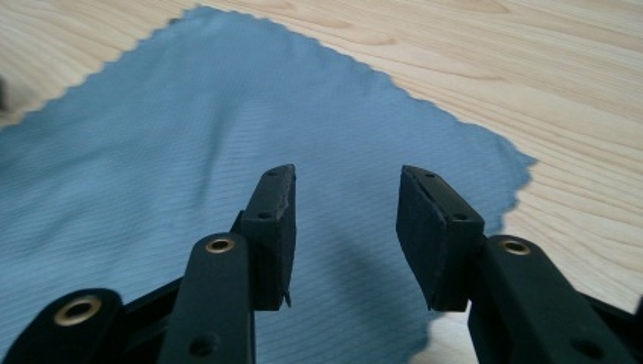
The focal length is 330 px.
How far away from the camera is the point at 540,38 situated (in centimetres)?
18.9

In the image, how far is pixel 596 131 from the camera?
15.2cm

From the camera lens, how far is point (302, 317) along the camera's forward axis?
121 mm

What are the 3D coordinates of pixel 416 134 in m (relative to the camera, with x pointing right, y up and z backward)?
(0.047, 0.024, -0.161)

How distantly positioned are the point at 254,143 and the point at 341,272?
80mm

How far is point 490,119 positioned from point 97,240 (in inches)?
7.59

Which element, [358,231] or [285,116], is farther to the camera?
[285,116]

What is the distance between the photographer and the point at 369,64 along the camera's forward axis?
7.49 inches

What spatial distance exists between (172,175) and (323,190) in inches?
3.01

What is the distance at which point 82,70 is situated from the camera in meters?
0.216

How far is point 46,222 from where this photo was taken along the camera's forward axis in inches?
6.09

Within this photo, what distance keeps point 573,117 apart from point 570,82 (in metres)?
0.025

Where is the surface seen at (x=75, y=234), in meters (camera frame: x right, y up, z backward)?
(-0.112, -0.024, -0.150)

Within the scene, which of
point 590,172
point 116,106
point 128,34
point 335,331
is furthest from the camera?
point 128,34

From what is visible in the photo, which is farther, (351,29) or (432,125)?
(351,29)

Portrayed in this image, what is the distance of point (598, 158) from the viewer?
144 millimetres

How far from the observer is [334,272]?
129 mm

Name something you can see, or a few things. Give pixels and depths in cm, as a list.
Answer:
- cloth [188,175]: 16.1 cm
